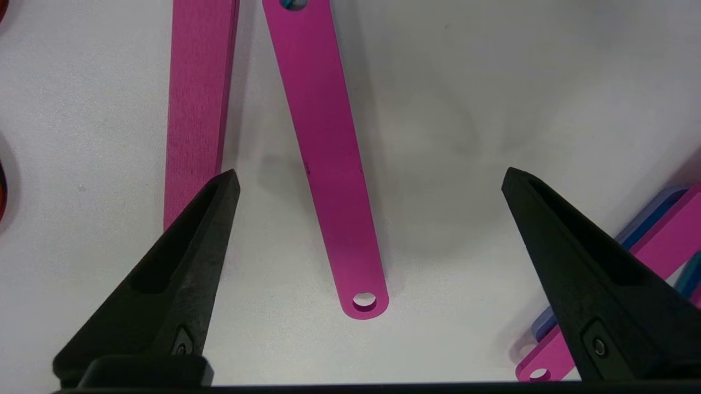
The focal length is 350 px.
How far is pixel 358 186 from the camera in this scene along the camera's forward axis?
12.7 centimetres

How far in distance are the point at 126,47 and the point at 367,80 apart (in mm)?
83

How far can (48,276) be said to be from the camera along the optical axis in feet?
0.483

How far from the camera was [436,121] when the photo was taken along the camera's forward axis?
12.9 cm

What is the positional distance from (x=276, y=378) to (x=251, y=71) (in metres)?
0.139

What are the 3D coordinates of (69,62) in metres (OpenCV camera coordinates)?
(-0.095, -0.045, 0.119)

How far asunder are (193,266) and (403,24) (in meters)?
0.098

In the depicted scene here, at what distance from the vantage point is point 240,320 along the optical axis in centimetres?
15.7

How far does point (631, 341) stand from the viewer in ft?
0.224

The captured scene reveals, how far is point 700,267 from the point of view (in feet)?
0.485

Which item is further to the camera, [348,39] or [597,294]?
[348,39]

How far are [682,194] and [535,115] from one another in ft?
0.225

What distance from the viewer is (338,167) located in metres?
0.125

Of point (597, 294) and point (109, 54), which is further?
point (109, 54)

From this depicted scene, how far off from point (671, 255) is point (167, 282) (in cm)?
17.7

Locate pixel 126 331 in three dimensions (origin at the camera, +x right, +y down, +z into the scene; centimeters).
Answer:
(-4.2, 2.6, 6.6)

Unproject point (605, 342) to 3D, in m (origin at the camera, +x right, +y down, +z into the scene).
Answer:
(0.056, 0.032, 0.076)

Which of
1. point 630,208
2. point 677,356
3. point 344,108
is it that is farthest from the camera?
point 630,208

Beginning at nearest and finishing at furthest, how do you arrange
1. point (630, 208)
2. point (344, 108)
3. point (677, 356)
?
point (677, 356), point (344, 108), point (630, 208)

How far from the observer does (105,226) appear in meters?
0.140

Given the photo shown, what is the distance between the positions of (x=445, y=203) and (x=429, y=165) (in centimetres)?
1.7

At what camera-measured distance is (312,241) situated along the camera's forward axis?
0.473ft

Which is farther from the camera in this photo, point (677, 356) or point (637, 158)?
point (637, 158)
